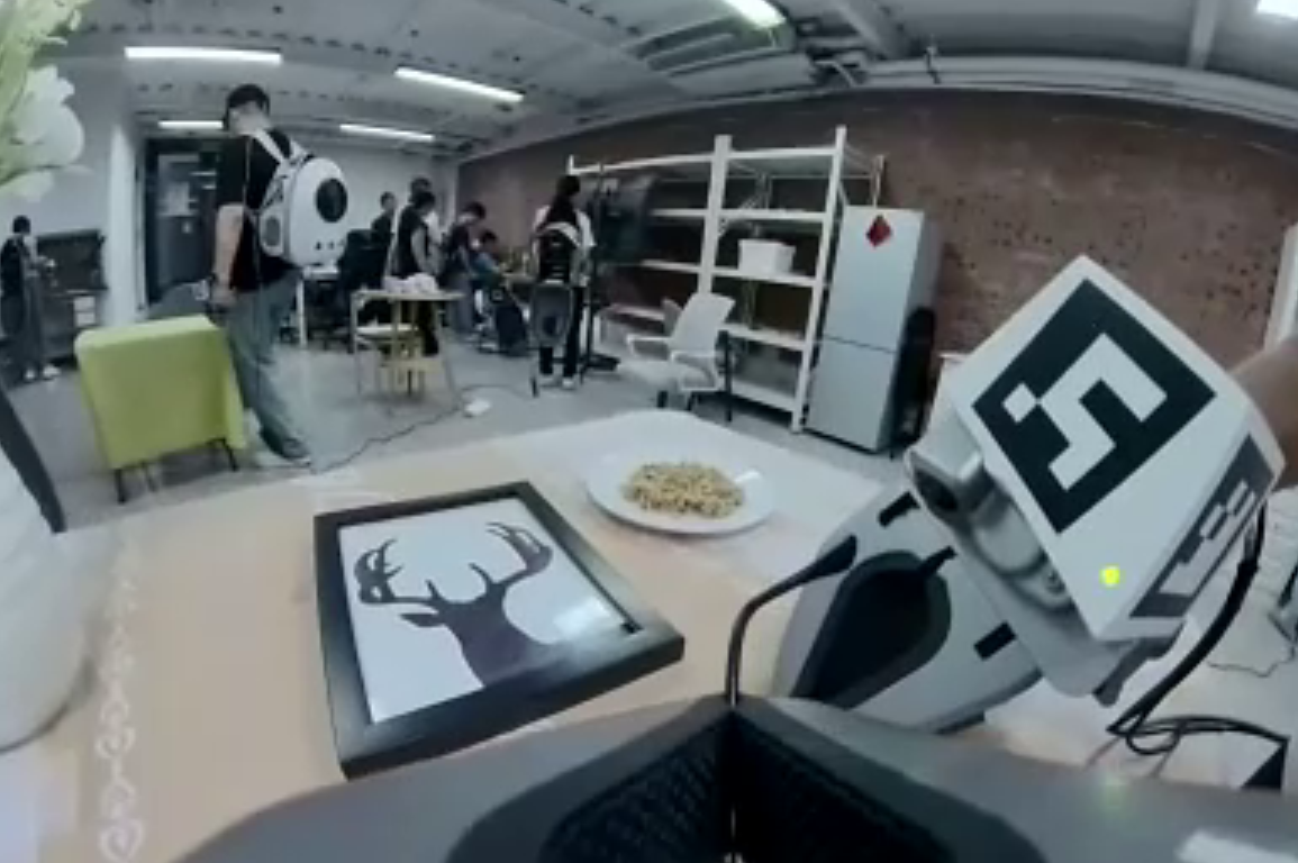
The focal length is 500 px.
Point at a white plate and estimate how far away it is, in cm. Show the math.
Pixel: (618, 463)
Endpoints: (588, 487), (770, 487)
Apparent size = 770 − 588 = 182 px
True size ≈ 15.2 cm
Distance = focal length × true size / apparent size = 500 × 15.2 / 182 = 41.8 cm
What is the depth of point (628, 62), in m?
3.539
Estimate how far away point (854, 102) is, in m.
3.132
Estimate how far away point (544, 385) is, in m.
3.654
